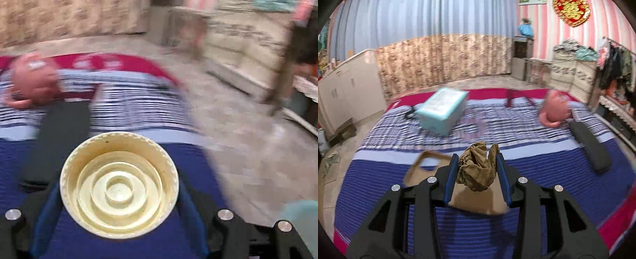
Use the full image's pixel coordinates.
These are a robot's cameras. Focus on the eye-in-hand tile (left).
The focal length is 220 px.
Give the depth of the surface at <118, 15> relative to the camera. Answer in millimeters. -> Its depth is about 2509mm.
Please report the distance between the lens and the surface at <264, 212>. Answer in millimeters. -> Roughly 868mm.
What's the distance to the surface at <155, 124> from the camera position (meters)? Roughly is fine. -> I'd estimate 0.32m.
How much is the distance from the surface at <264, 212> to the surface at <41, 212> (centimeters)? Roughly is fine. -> Around 103cm, point to point.
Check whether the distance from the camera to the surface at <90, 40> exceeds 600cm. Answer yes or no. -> no
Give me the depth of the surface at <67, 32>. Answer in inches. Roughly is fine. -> I'd estimate 88in.
